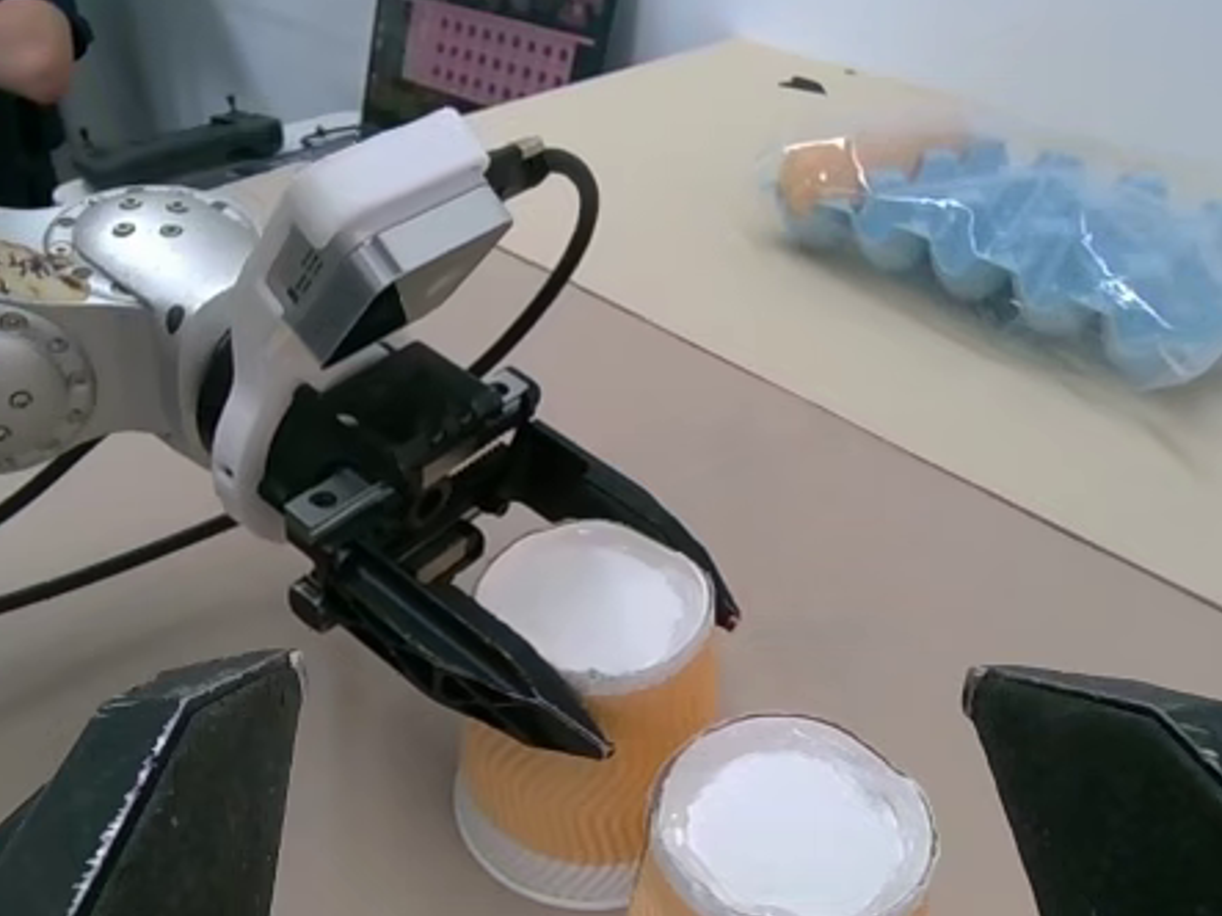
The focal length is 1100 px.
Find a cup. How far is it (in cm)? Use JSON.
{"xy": [616, 608], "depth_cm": 25.9}
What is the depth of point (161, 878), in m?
0.067
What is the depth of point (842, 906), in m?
0.193
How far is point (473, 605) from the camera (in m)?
0.249
